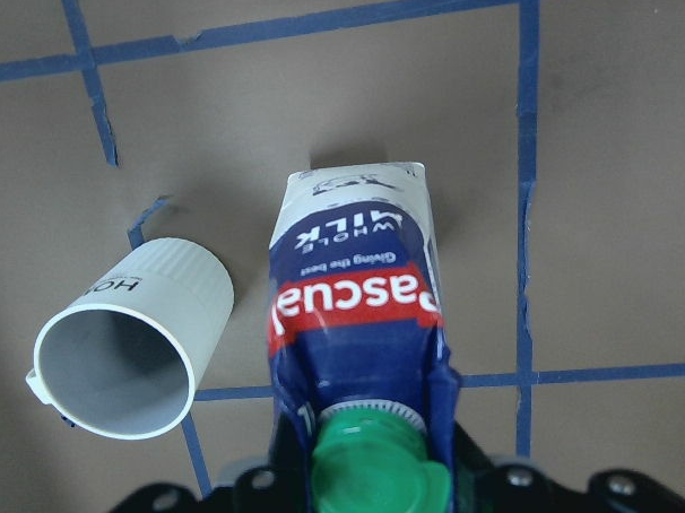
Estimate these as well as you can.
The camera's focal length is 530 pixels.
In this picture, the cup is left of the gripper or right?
left
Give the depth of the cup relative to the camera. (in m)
roughly 0.328m
